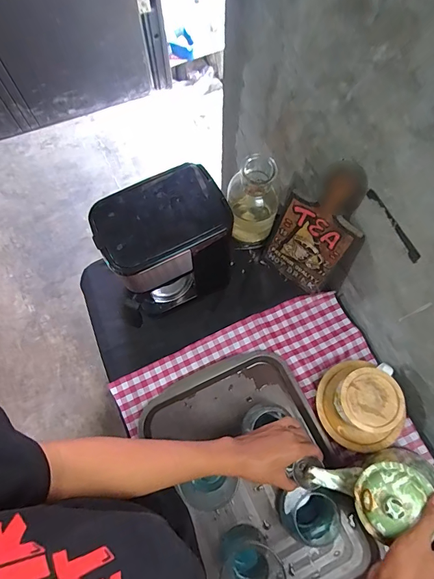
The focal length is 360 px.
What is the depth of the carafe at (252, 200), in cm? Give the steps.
Edges: (251, 156), (254, 245)
Real size: about 17.9 cm
Apparent size = sqrt((254 - 251)^2 + (245 - 156)^2) = 89 px
Depth = focal length * real size / apparent size = 360 * 17.9 / 89 = 72.4 cm
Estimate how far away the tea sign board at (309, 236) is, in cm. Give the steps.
Edges: (356, 164), (300, 288)
Real size: about 24.6 cm
Apparent size = sqrt((356 - 300)^2 + (288 - 164)^2) = 136 px
Depth = focal length * real size / apparent size = 360 * 24.6 / 136 = 65.1 cm
